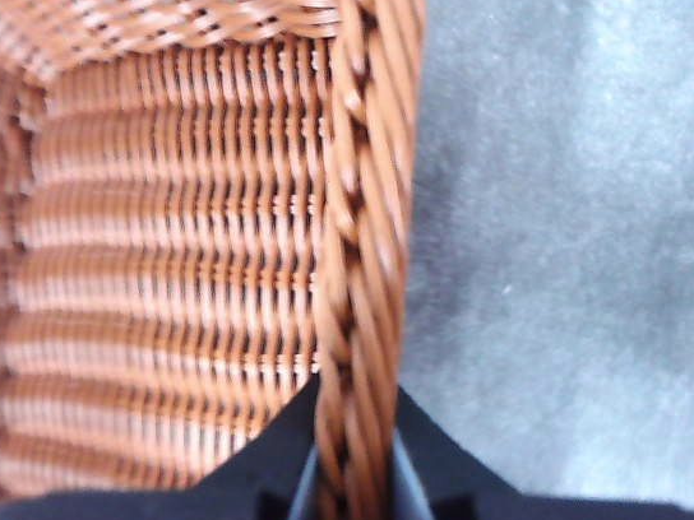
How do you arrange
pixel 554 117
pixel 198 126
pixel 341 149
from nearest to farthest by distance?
pixel 341 149
pixel 554 117
pixel 198 126

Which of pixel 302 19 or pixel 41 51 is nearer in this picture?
pixel 302 19

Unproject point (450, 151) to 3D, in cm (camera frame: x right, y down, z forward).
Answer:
(3.0, -3.1, 16.4)

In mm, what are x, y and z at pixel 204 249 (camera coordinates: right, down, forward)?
(-41, -3, 168)

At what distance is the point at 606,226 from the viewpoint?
14.7 centimetres

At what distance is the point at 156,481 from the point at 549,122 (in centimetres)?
14.9

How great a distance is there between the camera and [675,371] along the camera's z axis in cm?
14.0

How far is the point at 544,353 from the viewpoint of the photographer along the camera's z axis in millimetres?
152

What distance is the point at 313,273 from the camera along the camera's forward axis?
0.521 ft

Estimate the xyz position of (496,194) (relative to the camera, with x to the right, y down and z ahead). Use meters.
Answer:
(0.041, -0.018, 0.158)

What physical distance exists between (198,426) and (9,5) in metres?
0.135

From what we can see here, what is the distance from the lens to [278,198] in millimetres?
162

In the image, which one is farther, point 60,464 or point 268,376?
point 60,464

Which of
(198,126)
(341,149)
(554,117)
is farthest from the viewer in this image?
(198,126)

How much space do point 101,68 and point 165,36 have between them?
0.031 meters

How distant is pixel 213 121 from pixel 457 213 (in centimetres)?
7.7

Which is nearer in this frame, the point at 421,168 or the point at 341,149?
the point at 341,149

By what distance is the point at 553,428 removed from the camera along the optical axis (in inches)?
5.92

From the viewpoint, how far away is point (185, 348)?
0.549 ft

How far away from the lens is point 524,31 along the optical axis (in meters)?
0.157

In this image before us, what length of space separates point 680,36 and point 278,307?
0.405ft

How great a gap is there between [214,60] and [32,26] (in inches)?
2.30

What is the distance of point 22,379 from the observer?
0.628 ft
